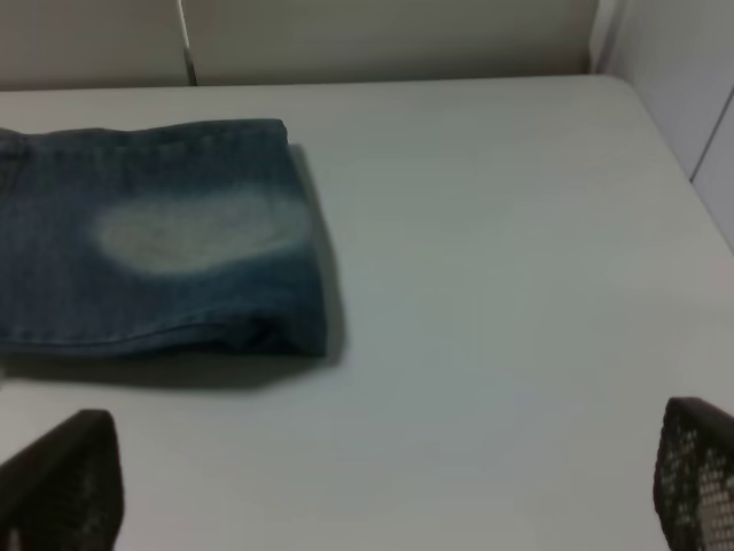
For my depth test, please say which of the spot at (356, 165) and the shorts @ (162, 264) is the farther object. the spot at (356, 165)
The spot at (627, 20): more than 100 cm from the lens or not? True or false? false
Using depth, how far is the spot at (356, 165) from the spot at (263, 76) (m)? approximately 0.192 m
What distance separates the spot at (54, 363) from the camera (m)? approximately 0.445 m
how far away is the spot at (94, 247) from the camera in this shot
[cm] approximately 48.4 cm
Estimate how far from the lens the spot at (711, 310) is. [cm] approximately 48.6 cm
